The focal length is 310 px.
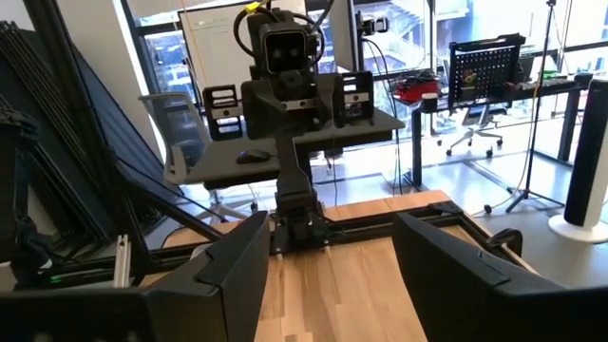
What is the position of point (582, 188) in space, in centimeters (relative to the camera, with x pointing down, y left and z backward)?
(10.8, -163.1, -181.6)

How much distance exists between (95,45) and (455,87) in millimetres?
3222

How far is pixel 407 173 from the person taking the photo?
2.980m

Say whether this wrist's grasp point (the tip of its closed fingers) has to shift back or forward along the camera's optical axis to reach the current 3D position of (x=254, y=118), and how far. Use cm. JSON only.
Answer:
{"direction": "forward", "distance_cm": 20.4}

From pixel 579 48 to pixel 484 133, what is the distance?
5.036ft

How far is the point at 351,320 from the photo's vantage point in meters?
0.499

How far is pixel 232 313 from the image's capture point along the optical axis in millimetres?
64

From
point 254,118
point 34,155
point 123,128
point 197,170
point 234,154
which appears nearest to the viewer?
point 254,118

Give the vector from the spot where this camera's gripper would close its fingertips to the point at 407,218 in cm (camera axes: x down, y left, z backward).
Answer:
(-0.3, -2.0, 1.2)

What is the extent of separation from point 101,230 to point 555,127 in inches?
185.19

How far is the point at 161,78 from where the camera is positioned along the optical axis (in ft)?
11.021

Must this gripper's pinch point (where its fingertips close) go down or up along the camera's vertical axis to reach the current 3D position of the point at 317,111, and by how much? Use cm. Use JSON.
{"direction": "up", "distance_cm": 8.4}

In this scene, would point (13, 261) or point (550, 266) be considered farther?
point (550, 266)

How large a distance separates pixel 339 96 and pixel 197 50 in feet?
10.109

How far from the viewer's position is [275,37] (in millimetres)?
323

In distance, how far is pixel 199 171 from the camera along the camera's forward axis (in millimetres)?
1130

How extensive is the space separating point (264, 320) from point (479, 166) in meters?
3.044

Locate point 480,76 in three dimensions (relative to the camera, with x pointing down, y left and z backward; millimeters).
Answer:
(-641, -1160, -2077)

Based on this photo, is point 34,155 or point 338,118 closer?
point 338,118

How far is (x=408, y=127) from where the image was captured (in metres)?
2.811

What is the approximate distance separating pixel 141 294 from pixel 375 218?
0.746 meters

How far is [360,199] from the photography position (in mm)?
2633

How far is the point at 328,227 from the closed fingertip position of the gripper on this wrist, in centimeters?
62.6

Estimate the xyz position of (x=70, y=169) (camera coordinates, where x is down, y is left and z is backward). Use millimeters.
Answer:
(-8, 1924, -2442)

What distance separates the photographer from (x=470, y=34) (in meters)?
3.386

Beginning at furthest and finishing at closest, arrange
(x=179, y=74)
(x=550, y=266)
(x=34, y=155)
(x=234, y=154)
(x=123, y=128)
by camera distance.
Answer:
(x=179, y=74) → (x=123, y=128) → (x=34, y=155) → (x=550, y=266) → (x=234, y=154)
